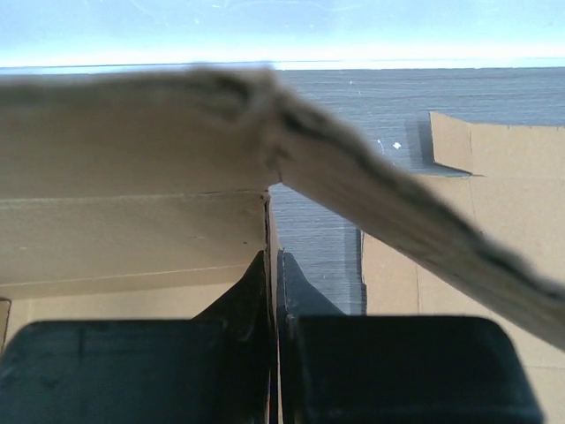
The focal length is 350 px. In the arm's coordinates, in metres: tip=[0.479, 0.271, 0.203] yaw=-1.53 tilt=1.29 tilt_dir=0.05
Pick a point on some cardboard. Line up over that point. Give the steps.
Cardboard: pixel (510, 194)
Going straight down, the gripper lands at: (285, 316)
Offset right in the image: about 0.229 m
Offset up in the image: about 0.115 m
Image right, in the arm's axes = (cos(yaw), sin(yaw)) = (cos(-1.53), sin(-1.53)) = (0.041, -0.999)
Image up, in the arm's axes = (-sin(yaw), cos(yaw)) = (0.999, 0.041)
Move = offset right * image right + offset up * image up = 0.229 * (0.041, -0.999) + 0.115 * (0.999, 0.041) = (0.124, -0.224) m
Target = tip + move = (0.479, 0.271) + (0.124, -0.224) = (0.603, 0.047) m
Distance to move = sqrt(0.124^2 + (-0.224)^2) = 0.256 m
Lined up to begin with (within 0.02 m)? 0.256 >= 0.02, so no
